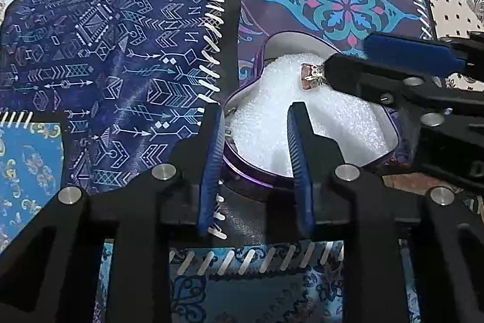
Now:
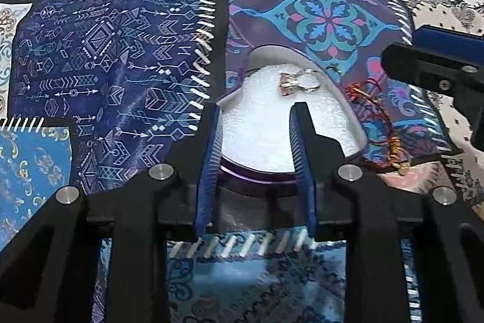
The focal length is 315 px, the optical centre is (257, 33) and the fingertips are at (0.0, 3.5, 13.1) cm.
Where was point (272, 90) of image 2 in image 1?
[291, 82]
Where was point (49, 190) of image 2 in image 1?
[40, 193]
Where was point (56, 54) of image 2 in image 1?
[46, 41]
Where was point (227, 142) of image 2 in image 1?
[243, 142]
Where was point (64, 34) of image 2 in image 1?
[56, 18]
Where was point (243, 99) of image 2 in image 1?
[259, 92]
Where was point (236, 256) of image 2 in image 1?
[255, 272]
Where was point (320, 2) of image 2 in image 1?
out of view
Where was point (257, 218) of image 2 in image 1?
[276, 229]
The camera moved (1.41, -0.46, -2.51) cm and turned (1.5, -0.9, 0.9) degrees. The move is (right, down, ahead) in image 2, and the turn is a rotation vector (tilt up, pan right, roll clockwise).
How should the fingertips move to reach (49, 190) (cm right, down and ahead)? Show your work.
Match in image 1: (40, 193)
Lens distortion: large, but it has little effect on this depth
Corrected for the turn = (40, 193) rotated by (-1.5, 0.9, -0.9) degrees = (47, 205)
Parallax in y = 205 - 190 = 15 px
Pixels from centre = 205 - 33 = 172 px
Depth = (focal length * move down - pixels from centre * move ahead) / parallax = (315 * (-0.46) - 172 * (-2.51)) / 15 = (-144.9 - (-431.72)) / 15 = 286.82 / 15 = 19.1 cm
Right of the camera: about -16.9 cm
Down from the camera: about 12.8 cm
Offset = (right, down, depth) - fingertips = (-16.9, 12.8, 19.1) - (0.0, 3.5, 13.1) = (-16.9, 9.3, 6.0) cm
Would closing now pinch that exact spot? no
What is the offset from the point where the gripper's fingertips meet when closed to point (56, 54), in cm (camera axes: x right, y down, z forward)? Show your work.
Match in image 1: (46, 41)
Lens distortion: too large to triangulate
Estimated depth: about 22.8 cm
Right of the camera: about -17.1 cm
Down from the camera: about 1.8 cm
Offset = (right, down, depth) - fingertips = (-17.1, 1.8, 22.8) - (0.0, 3.5, 13.1) = (-17.1, -1.7, 9.7) cm
Would closing now pinch that exact spot? no
